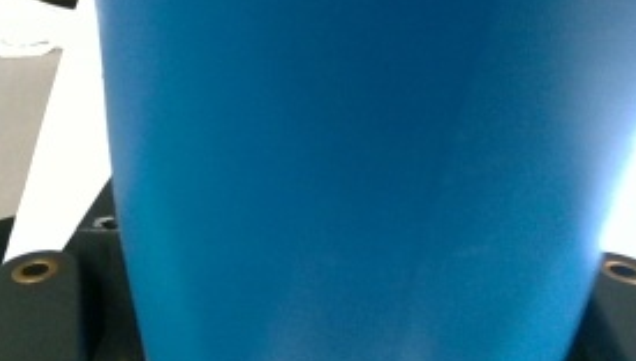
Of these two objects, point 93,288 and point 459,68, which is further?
point 93,288

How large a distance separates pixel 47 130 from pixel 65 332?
23.8 cm

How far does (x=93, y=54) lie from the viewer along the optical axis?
326 mm

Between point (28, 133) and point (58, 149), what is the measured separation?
1.268m

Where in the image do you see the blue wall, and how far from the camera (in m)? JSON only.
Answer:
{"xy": [361, 133], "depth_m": 0.041}

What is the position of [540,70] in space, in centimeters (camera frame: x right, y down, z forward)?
(1.6, -0.8, 4.0)

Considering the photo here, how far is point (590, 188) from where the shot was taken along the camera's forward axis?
5.0cm

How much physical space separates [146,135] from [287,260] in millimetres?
18

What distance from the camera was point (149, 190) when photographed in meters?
0.051

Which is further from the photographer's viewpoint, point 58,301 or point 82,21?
point 82,21

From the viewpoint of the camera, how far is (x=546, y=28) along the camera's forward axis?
1.48 inches

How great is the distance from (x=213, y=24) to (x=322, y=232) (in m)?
0.021

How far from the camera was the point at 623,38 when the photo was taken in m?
0.041

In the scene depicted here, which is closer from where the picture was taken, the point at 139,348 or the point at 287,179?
the point at 287,179

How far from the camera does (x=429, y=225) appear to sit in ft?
0.152

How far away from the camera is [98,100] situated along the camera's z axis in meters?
0.287

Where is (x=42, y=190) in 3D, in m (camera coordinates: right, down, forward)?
(-0.133, 0.005, 0.227)

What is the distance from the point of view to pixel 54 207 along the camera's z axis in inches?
8.72
